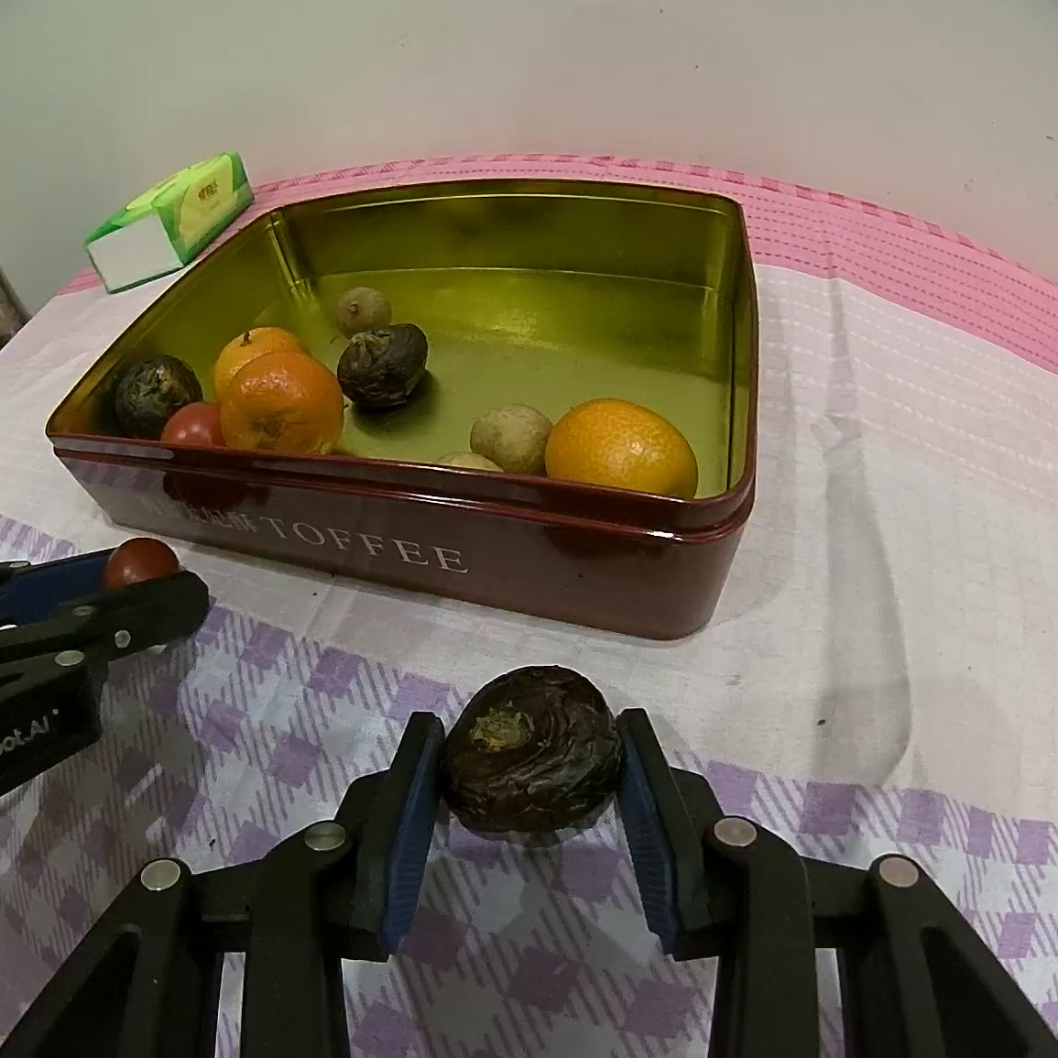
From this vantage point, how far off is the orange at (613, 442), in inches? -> Roughly 5.2 in.
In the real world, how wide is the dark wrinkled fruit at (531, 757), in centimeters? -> Somewhere near 3.5 cm.
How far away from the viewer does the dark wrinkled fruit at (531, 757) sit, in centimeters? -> 10.2 cm, roughly.
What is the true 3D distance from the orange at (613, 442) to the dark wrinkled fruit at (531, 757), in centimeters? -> About 7.5 cm, straight-line.
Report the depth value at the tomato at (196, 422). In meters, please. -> Around 0.167 m.
